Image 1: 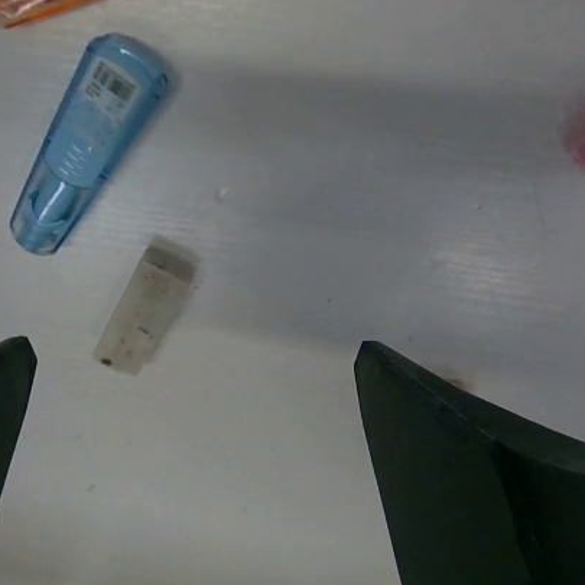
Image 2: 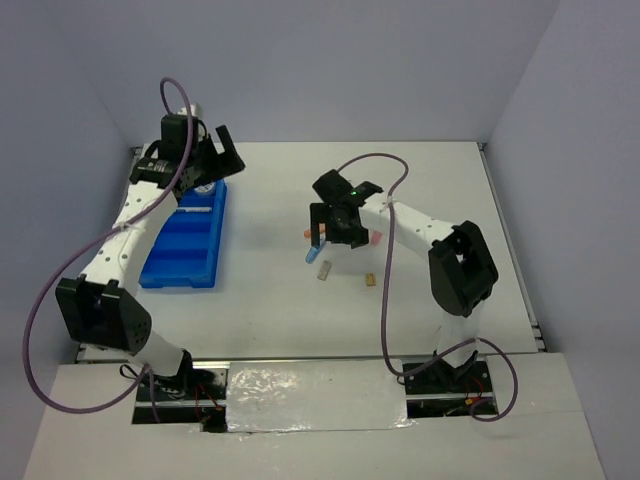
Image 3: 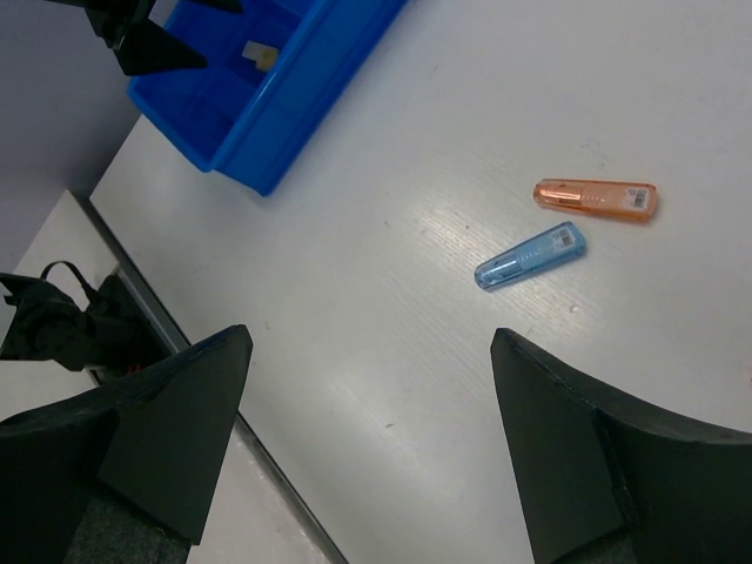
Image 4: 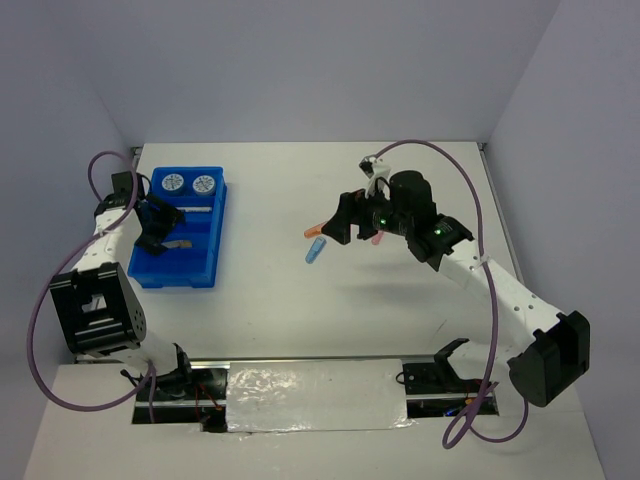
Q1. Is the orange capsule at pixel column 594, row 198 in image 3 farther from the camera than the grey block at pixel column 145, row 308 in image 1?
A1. yes

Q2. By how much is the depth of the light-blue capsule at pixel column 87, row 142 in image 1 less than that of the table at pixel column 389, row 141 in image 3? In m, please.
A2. 0.258 m

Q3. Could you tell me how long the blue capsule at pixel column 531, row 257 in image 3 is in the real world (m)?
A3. 0.086 m

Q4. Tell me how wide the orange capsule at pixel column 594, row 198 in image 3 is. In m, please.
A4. 0.026 m

